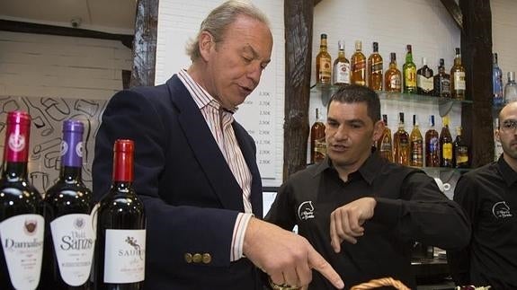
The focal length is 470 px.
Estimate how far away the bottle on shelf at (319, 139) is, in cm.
302.5
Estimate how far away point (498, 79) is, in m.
3.492
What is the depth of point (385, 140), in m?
3.146
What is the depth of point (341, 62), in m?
3.039
